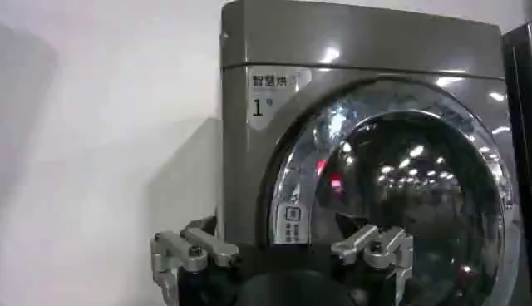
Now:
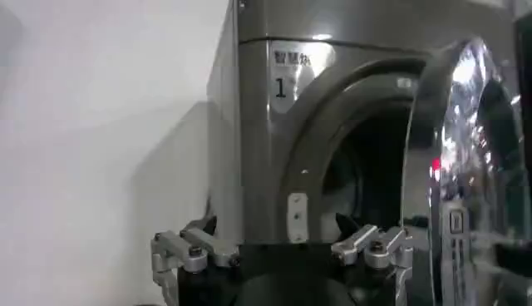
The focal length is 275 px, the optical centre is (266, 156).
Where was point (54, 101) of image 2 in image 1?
[80, 119]
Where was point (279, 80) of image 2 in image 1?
[257, 100]
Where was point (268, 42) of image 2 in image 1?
[247, 67]
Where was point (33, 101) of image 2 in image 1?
[63, 120]
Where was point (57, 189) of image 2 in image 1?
[80, 198]
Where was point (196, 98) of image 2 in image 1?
[207, 115]
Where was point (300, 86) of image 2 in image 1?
[277, 105]
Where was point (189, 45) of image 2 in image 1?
[202, 65]
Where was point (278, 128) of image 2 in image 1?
[255, 143]
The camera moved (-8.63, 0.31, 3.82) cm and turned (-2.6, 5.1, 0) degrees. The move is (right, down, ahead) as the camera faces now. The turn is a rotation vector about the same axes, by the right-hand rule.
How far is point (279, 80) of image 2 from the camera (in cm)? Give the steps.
In image 1: (257, 100)
Lens distortion: small
With the camera's turn undone = (257, 100) rotated by (2.6, -5.1, 0) degrees = (232, 86)
Parallax in x = 232 - 279 = -47 px
Pixels from centre = 232 - 266 = -34 px
Depth = (focal length × move right - pixels from centre × move ahead) / parallax = (275 × (-8.63) - (-34) × 3.82) / (-47) = (-2373.25 - (-129.88)) / (-47) = -2243.37 / (-47) = 47.7 cm
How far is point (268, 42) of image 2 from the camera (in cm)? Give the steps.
In image 1: (247, 67)
Lens distortion: small
With the camera's turn undone = (247, 67) rotated by (2.6, -5.1, 0) degrees = (222, 52)
Parallax in x = 222 - 268 = -46 px
Pixels from centre = 222 - 266 = -44 px
Depth = (focal length × move right - pixels from centre × move ahead) / parallax = (275 × (-8.63) - (-44) × 3.82) / (-46) = (-2373.25 - (-168.08)) / (-46) = -2205.17 / (-46) = 47.9 cm
